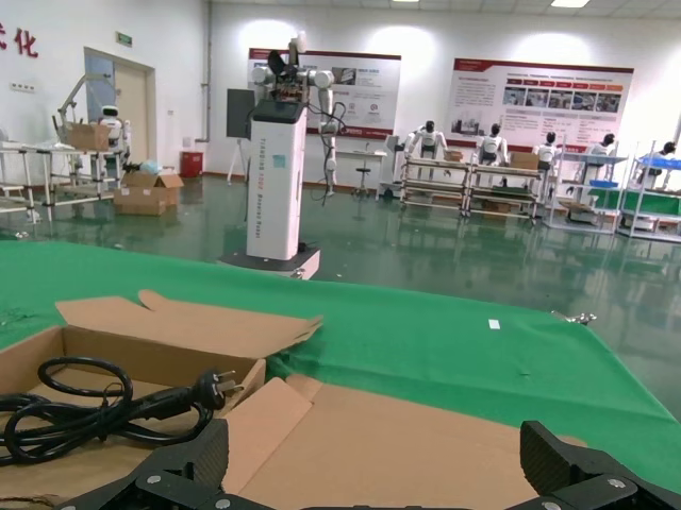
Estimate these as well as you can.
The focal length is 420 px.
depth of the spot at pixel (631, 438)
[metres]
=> about 0.44 meters
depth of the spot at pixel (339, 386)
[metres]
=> about 0.49 meters
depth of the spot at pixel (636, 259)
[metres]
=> about 4.40 meters
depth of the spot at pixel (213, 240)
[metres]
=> about 3.98 meters
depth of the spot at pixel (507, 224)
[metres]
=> about 5.54 meters
